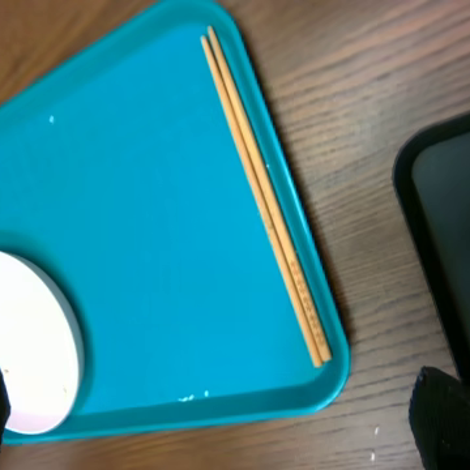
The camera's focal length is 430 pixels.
Estimate the left/right move needed to align the gripper with the teal tray at [89, 182].
left: 10.0 centimeters
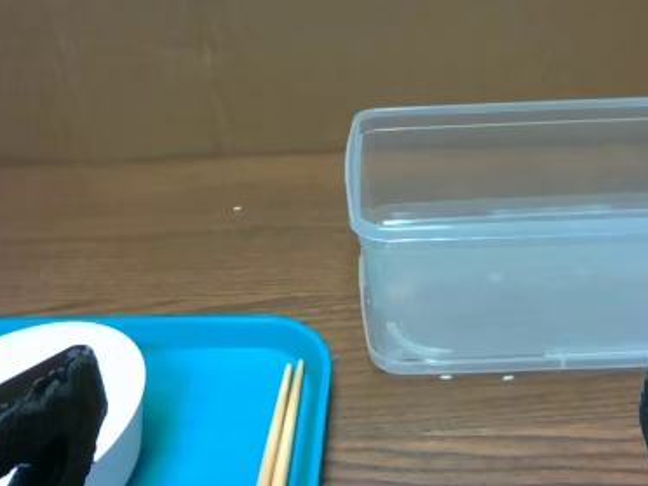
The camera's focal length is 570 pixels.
Estimate the left/right move needed to align the gripper with the small white bowl at [9, 354].
left: 19.1 centimeters
